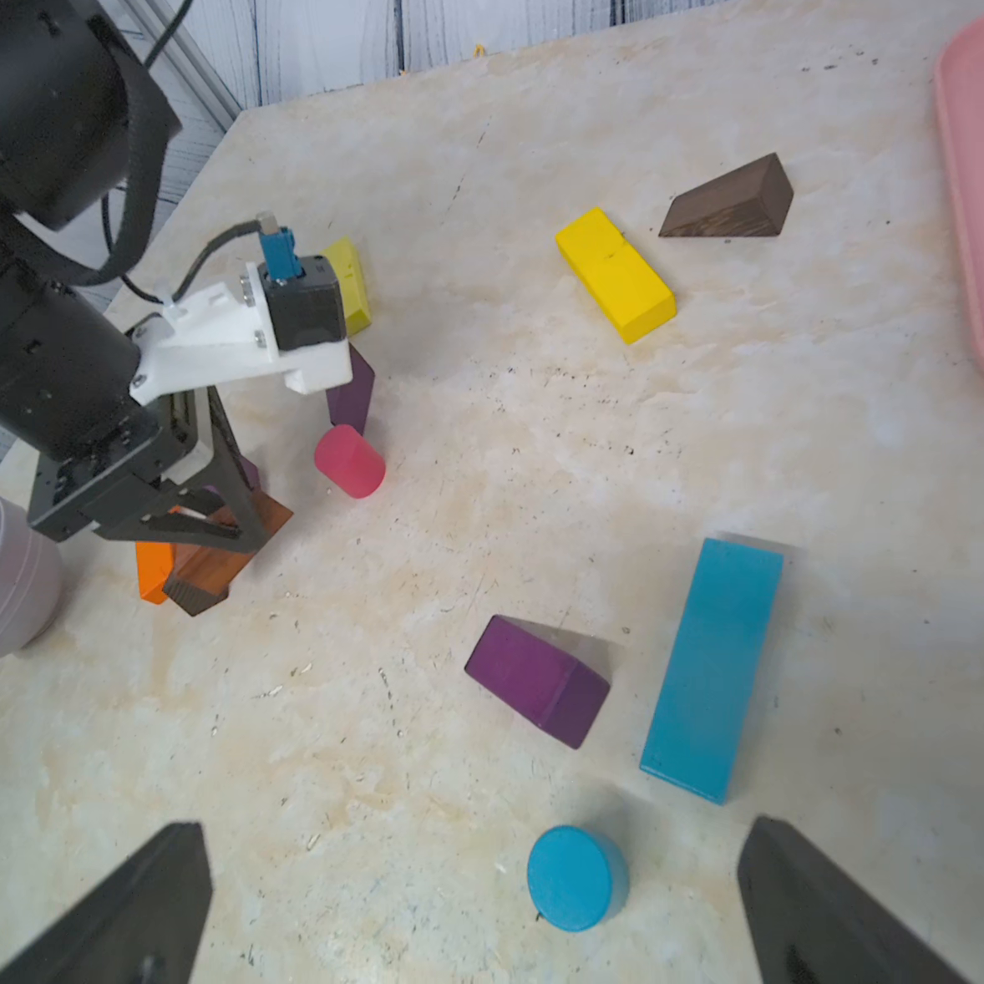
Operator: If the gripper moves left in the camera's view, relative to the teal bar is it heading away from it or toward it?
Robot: away from it
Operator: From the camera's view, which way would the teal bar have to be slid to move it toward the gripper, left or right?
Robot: left
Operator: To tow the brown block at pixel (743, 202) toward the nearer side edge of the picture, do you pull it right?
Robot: yes
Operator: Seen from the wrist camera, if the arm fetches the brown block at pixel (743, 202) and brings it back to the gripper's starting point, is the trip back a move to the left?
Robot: yes
